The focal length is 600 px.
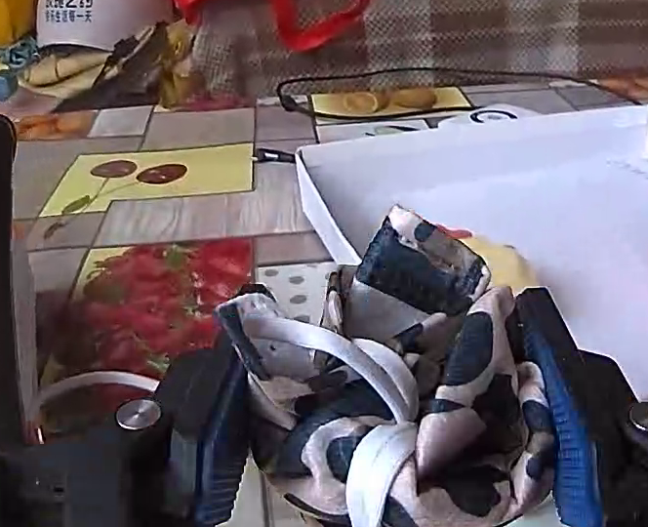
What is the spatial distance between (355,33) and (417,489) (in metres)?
0.664

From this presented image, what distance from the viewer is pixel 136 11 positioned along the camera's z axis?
2.387 feet

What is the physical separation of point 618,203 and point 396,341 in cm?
31.0

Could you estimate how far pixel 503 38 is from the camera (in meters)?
0.682

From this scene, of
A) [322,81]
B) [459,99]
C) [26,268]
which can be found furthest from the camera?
[322,81]

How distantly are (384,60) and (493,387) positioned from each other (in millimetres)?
656

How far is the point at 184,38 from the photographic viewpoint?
70.7 centimetres

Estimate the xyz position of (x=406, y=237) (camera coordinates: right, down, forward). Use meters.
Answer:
(0.015, -0.005, 0.112)

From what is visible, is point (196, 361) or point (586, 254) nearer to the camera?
point (196, 361)

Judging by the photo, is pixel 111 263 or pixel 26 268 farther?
pixel 111 263

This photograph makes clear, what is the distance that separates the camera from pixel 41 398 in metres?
0.231

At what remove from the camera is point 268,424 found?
0.099 metres

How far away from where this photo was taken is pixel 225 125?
1.750 feet

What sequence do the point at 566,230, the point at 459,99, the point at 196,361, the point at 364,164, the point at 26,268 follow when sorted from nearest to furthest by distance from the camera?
1. the point at 196,361
2. the point at 26,268
3. the point at 566,230
4. the point at 364,164
5. the point at 459,99

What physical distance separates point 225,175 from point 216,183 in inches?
0.57

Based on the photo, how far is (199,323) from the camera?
0.287 m

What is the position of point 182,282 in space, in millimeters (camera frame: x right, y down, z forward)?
(-76, 12, 318)

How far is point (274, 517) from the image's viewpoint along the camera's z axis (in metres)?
0.189

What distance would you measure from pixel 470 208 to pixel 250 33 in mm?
432

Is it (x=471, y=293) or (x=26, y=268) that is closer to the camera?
(x=471, y=293)

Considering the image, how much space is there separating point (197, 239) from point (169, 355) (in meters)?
0.108

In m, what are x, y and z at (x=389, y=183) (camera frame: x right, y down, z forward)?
(0.042, -0.050, 0.380)

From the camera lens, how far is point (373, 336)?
11.3 cm
